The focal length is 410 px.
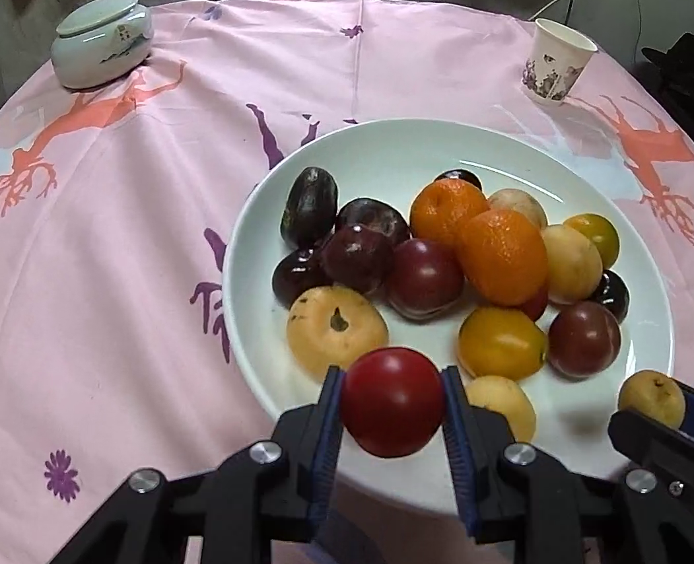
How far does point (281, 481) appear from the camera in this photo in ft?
0.252

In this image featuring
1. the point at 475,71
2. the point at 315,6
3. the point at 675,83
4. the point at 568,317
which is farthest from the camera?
the point at 675,83

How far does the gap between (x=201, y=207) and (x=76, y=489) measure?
185 mm

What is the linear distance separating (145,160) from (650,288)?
368 mm

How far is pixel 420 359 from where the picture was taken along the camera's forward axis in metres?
0.112

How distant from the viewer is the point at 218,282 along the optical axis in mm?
212

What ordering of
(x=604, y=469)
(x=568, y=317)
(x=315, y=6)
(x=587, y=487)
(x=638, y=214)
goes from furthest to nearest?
(x=315, y=6) → (x=638, y=214) → (x=568, y=317) → (x=604, y=469) → (x=587, y=487)

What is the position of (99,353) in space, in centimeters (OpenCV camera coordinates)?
(-13.9, 4.0, 19.4)

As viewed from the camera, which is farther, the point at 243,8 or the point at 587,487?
the point at 243,8

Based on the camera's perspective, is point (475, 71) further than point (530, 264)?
Yes

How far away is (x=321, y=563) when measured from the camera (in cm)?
14.1

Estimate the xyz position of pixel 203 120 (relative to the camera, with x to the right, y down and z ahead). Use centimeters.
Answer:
(-12.7, -13.7, 31.6)

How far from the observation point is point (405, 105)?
1.131 ft

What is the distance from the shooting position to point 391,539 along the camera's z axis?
152mm

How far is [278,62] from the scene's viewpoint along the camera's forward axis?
380mm

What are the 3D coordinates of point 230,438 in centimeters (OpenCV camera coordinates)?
(-5.5, 7.2, 17.3)

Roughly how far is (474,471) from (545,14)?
47.87 inches

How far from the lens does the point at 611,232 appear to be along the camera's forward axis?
0.210m

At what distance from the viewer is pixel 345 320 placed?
0.177 m

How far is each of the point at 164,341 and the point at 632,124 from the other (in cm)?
49.2

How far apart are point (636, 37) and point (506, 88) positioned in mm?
1045

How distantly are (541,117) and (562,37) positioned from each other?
0.106 meters

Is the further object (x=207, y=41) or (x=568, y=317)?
(x=207, y=41)
